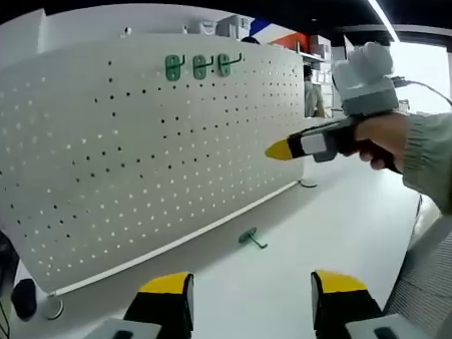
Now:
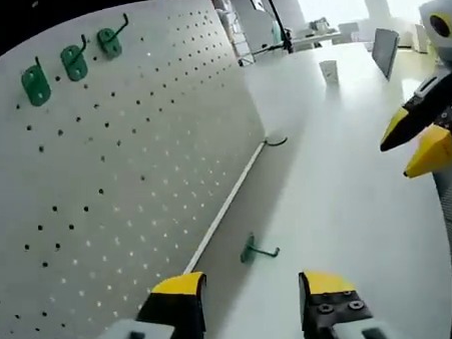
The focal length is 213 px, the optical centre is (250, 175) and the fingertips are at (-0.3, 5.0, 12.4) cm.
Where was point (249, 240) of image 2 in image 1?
[251, 230]
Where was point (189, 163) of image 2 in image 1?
[239, 165]
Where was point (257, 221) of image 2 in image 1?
[264, 223]
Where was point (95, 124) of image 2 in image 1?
[195, 110]
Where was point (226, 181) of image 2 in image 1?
[257, 191]
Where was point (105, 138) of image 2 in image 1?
[196, 122]
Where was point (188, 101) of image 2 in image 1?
[257, 125]
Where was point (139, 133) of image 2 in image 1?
[218, 129]
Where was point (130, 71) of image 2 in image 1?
[230, 89]
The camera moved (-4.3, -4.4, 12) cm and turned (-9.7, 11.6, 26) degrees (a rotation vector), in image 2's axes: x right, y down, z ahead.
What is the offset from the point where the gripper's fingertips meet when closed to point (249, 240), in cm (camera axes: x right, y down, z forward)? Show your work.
In image 1: (251, 230)
Lens distortion: small
With the camera's turn undone = (251, 230) rotated by (9.7, -11.6, -26) degrees = (225, 198)
Disparity in y = 198 - 240 = -42 px
Pixels from centre = 198 - 175 = 23 px
Depth = (focal length * move down - pixels from centre * move ahead) / disparity = (213 * (-4.4) - 23 * 12) / (-42) = (-937.2 - 276) / (-42) = -1213.2 / (-42) = 28.9 cm
Right of the camera ≈ -0.1 cm
Down from the camera ≈ 9.2 cm
Offset = (right, down, depth) - fingertips = (-0.1, 9.2, 28.9) - (-0.3, 5.0, 12.4) = (0.2, 4.2, 16.5) cm
Would closing now pinch that exact spot? no
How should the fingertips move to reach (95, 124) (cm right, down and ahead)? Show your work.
In image 1: (195, 110)
Lens distortion: too large to triangulate
Depth ≈ 17.6 cm
Right of the camera ≈ -16.3 cm
Down from the camera ≈ -5.3 cm
Offset = (right, down, depth) - fingertips = (-16.3, -5.3, 17.6) - (-0.3, 5.0, 12.4) = (-16.0, -10.3, 5.2) cm
Would closing now pinch that exact spot? no
